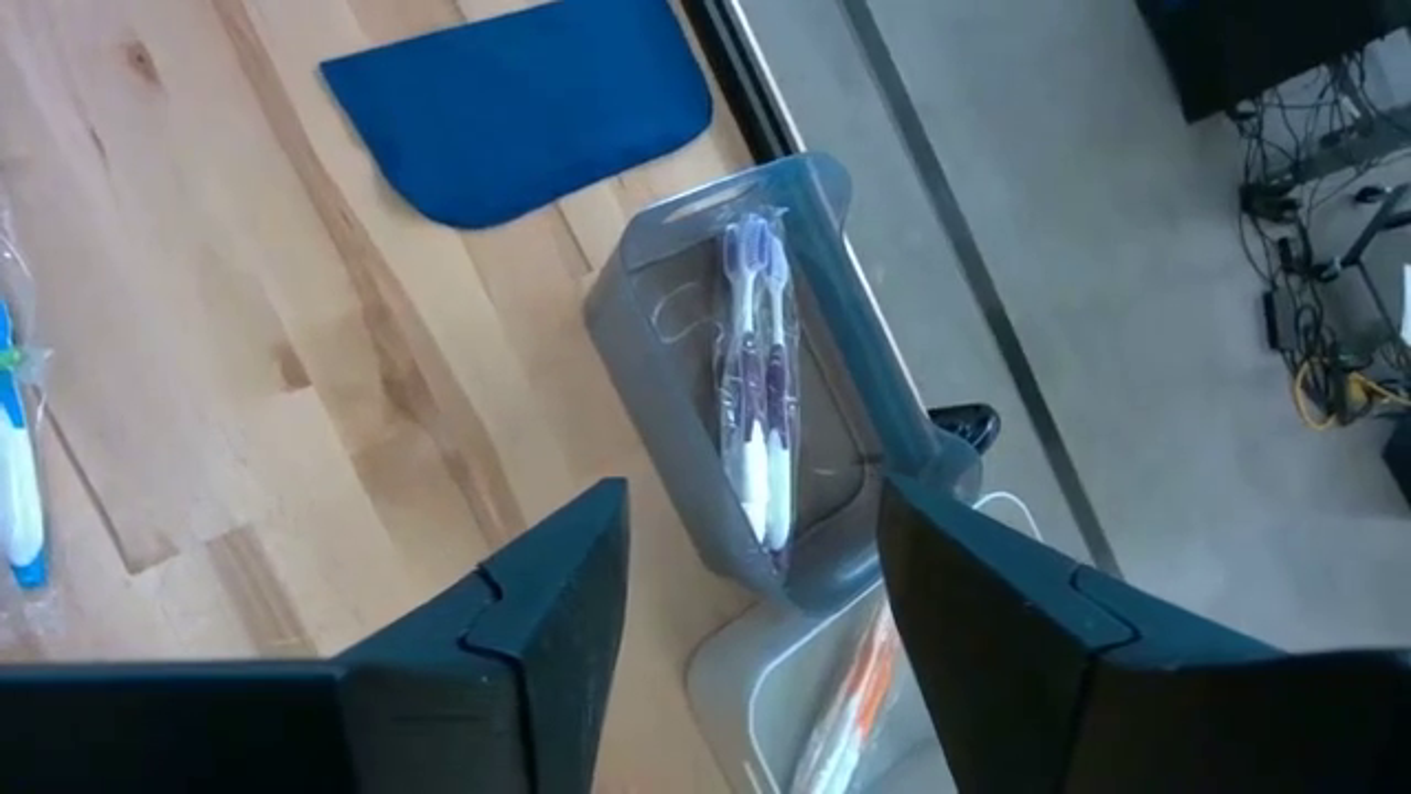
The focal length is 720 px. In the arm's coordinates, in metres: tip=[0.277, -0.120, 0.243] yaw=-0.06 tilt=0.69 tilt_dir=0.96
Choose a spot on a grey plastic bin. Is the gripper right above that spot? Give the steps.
Grey plastic bin: pixel (821, 221)
Where the gripper would land: (510, 534)
Gap right in the picture ≈ 0.143 m
Gap up in the picture ≈ 0.161 m
Picture right, in the arm's axes = (cos(yaw), sin(yaw)) = (cos(-0.06), sin(-0.06)) = (0.998, -0.060)
Picture up, in the arm's axes = (-sin(yaw), cos(yaw)) = (0.060, 0.998)
Move = gap right * picture right + gap up * picture up = 0.143 * (0.998, -0.060) + 0.161 * (0.060, 0.998) = (0.152, 0.152) m
New position = tip + move = (0.277, -0.120) + (0.152, 0.152) = (0.429, 0.032) m
Distance to move = sqrt(0.152^2 + 0.152^2) = 0.215 m
Lined up (within 0.02 m)? 0.215 >= 0.02, so no
